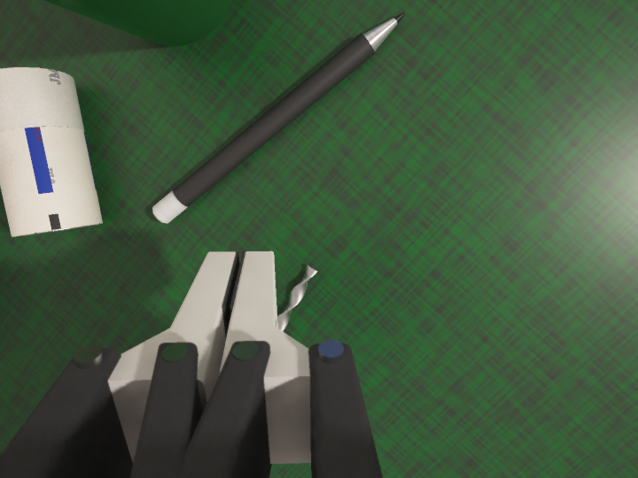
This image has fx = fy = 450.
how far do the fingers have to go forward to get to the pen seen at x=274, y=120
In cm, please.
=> About 7.6 centimeters.
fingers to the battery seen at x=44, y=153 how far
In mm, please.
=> About 105 millimeters.
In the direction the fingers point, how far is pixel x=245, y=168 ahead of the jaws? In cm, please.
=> About 8.0 centimeters.
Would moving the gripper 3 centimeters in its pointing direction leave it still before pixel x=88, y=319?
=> Yes.
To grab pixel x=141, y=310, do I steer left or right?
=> Left.
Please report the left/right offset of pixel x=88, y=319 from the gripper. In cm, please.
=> 8.4 centimeters to the left.
